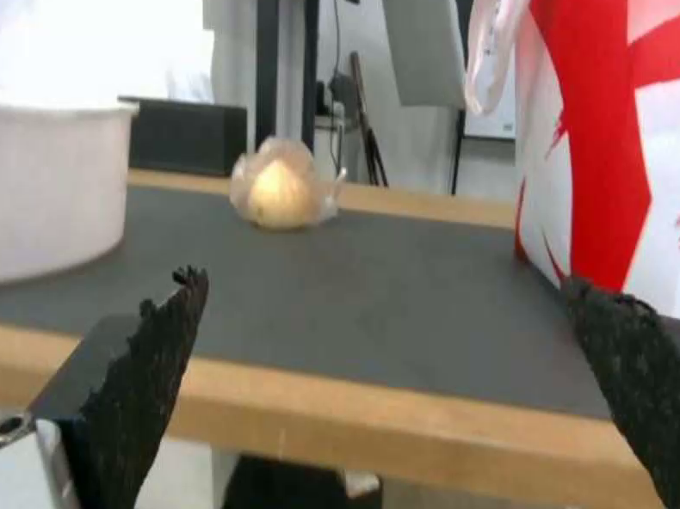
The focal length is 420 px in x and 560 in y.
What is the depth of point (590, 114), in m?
0.27
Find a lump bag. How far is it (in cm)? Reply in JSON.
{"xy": [282, 195], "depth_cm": 46.9}
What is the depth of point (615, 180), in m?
0.25
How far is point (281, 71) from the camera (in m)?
1.32
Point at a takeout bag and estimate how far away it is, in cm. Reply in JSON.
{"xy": [646, 137], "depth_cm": 23.4}
